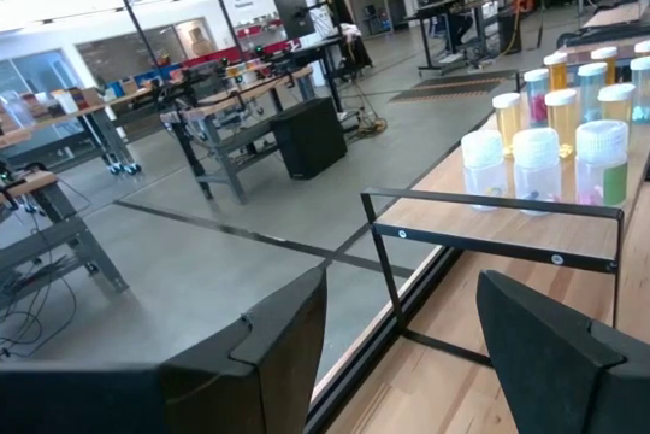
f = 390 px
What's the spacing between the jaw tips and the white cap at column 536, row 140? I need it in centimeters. 21.8 centimeters
